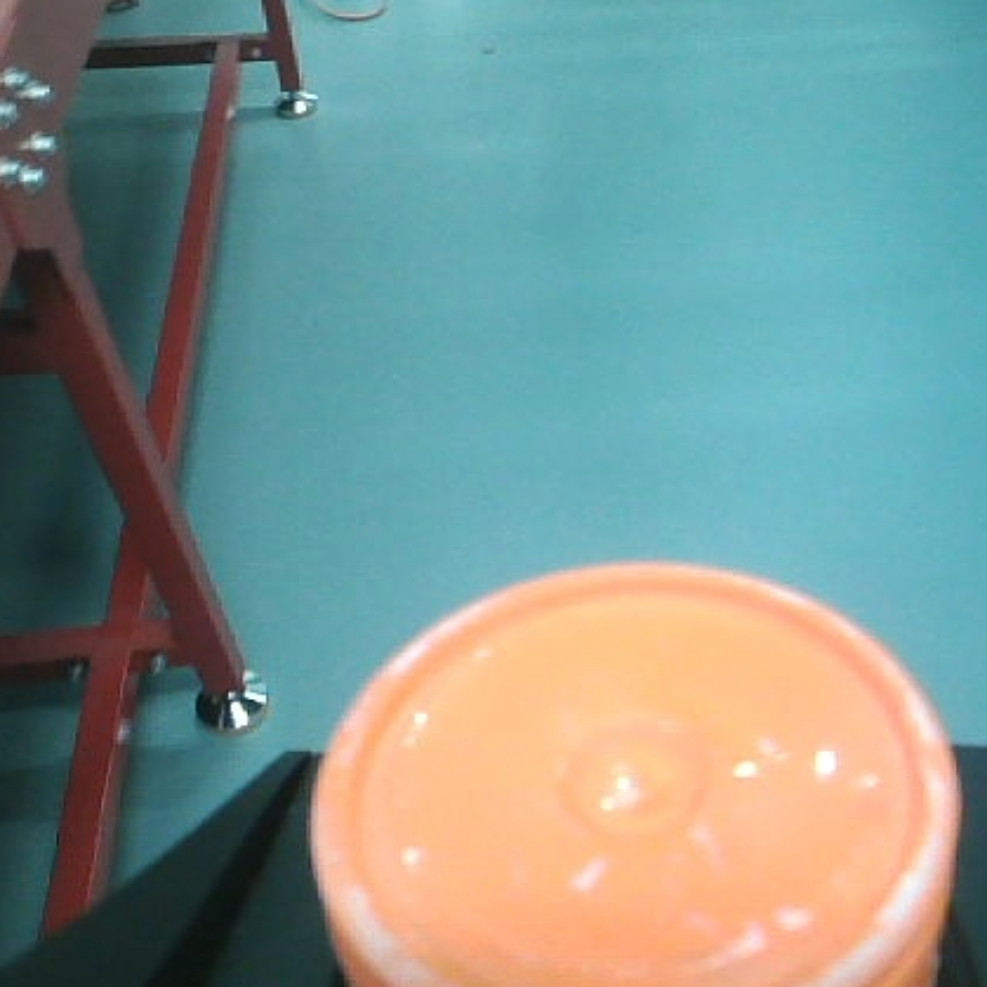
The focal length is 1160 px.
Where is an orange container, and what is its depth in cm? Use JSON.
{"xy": [632, 830], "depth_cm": 9.4}
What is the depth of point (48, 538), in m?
1.474
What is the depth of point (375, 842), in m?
0.094
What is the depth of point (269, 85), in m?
2.172
